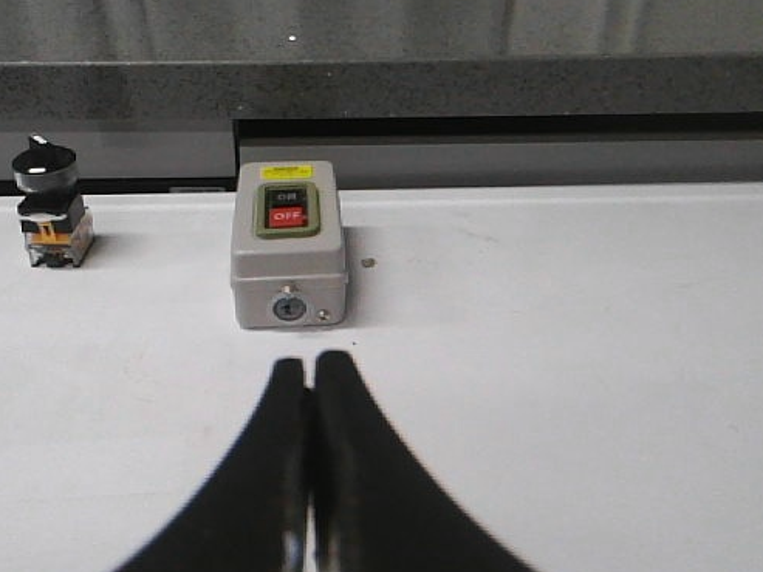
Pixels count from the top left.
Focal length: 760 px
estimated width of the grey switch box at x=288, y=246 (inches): 2
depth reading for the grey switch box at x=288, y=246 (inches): 15
